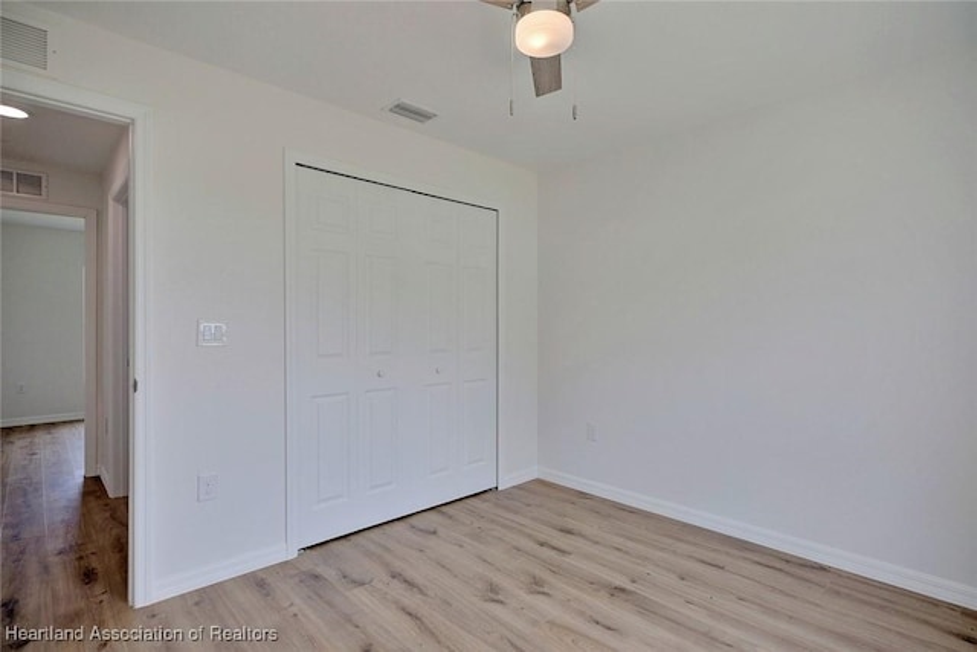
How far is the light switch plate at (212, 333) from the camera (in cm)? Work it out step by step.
Edges: (196, 333), (227, 333)
Physical span ≈ 14.5 cm
Span in the image = 227 - 196 = 31 px
Focal length ≈ 480 px
Distance from the camera = focal length · physical span / span in the image = 480 · 14.5 / 31 = 224.5 cm
